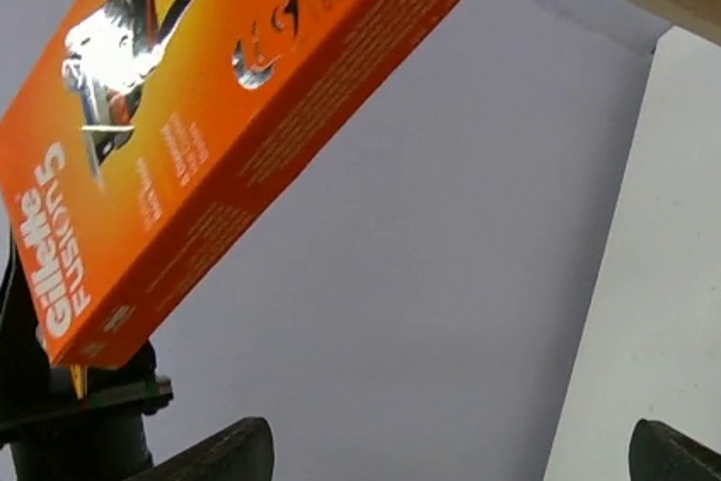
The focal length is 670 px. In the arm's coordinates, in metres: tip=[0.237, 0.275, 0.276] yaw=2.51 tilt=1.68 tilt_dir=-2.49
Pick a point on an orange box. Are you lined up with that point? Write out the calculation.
Orange box: pixel (179, 98)
Where the gripper would land, going straight down: right of the image
Gap right in the image ≈ 0.022 m, after correcting for the viewing angle (in raw pixels, the point is left of the landing spot)
Gap up in the image ≈ 0.078 m
Image right, in the arm's axes = (cos(yaw), sin(yaw)) = (cos(2.51), sin(2.51)) = (-0.807, 0.590)
Image up, in the arm's axes = (-sin(yaw), cos(yaw)) = (-0.590, -0.807)
Move = gap right × image right + gap up × image up = 0.022 × (-0.807, 0.590) + 0.078 × (-0.590, -0.807) = (-0.064, -0.050) m
Target = tip + move = (0.237, 0.275) + (-0.064, -0.050) = (0.173, 0.225) m
Length of the move = √((-0.064)² + (-0.050)²) = 0.081 m
Lined up (within 0.02 m)? 0.081 ≥ 0.02, so no
